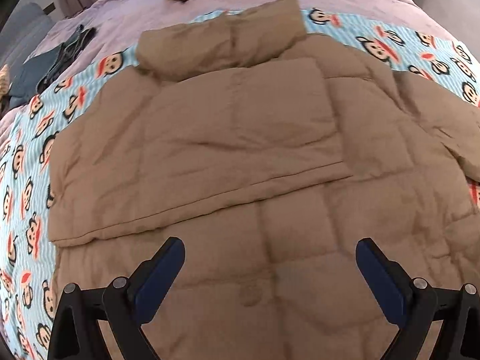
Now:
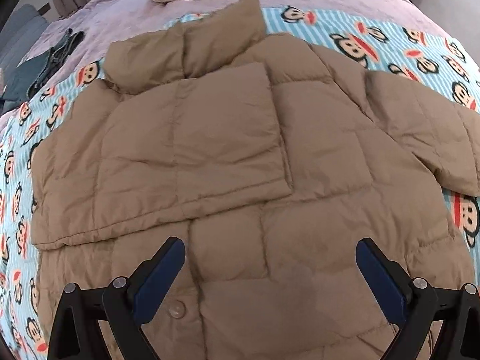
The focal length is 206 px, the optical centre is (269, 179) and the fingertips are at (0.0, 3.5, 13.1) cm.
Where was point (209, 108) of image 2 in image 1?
[271, 94]
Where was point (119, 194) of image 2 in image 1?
[175, 177]
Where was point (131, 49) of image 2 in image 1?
[174, 36]
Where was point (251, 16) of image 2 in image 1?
[296, 14]
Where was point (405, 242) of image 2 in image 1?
[443, 215]
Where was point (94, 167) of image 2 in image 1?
[135, 152]
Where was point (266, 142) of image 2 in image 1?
[327, 128]
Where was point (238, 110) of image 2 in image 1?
[300, 98]
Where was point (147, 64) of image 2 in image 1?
[194, 51]
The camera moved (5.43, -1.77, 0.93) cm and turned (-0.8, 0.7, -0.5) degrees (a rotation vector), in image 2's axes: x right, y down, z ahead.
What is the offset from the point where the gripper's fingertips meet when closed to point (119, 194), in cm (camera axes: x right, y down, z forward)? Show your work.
Same point in image 1: (175, 177)
Lens distortion: too large to triangulate
Depth by eye ≈ 15.0 cm
Right of the camera ≈ -13.7 cm
Down from the camera ≈ 1.4 cm
From the fingertips = (right, down, depth) - fingertips = (-13.7, 1.4, 15.0) - (0.0, 3.5, 13.1) = (-13.7, -2.1, 1.9) cm
If I closed now, would that point be between the fingertips? no
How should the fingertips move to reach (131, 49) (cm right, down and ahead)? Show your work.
Same point in image 1: (174, 36)
Lens distortion: too large to triangulate
Depth by eye ≈ 17.7 cm
Right of the camera ≈ -17.5 cm
Down from the camera ≈ -16.4 cm
From the fingertips = (right, down, depth) - fingertips = (-17.5, -16.4, 17.7) - (0.0, 3.5, 13.1) = (-17.5, -19.9, 4.6) cm
If I closed now, would that point be between the fingertips? no
